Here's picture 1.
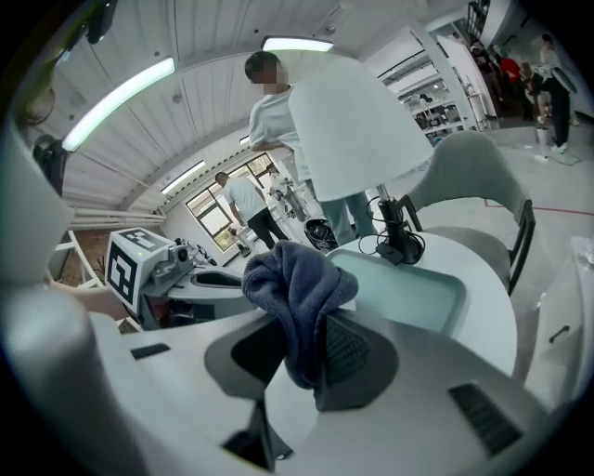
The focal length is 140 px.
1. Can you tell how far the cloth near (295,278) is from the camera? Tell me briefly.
It's roughly 0.091 meters from the lens.
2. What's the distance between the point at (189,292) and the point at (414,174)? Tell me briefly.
Roughly 3.081 meters in a straight line.
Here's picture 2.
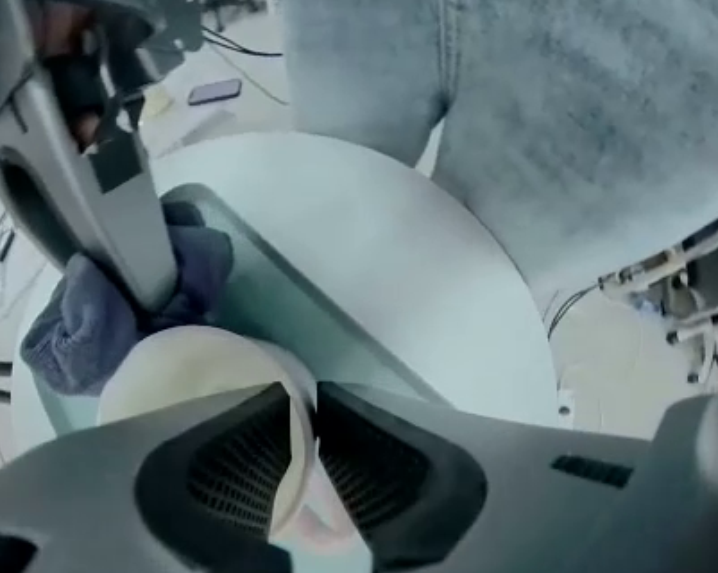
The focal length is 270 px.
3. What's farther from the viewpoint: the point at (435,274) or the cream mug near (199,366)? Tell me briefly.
The point at (435,274) sits farther back.
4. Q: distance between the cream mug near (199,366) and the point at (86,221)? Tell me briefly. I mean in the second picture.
About 0.086 meters, straight-line.
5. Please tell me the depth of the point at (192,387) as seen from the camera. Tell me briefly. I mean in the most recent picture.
Depth: 0.117 meters.
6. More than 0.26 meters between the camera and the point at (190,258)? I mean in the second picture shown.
no
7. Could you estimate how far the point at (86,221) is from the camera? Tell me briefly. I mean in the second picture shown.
The point at (86,221) sits about 0.053 meters away.
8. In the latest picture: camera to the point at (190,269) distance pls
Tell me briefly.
It's about 0.108 meters away.
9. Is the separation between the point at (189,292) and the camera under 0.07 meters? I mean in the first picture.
no
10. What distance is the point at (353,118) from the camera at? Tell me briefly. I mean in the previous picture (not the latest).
I'd say 0.129 meters.
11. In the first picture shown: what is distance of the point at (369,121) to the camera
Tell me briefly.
It's 0.123 meters away.
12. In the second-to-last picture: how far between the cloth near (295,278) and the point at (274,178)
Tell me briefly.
I get 3.219 meters.
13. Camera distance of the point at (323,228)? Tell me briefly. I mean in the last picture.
Around 0.196 meters.
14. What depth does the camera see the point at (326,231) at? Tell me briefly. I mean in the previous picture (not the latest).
The camera is 1.724 meters from the point at (326,231).
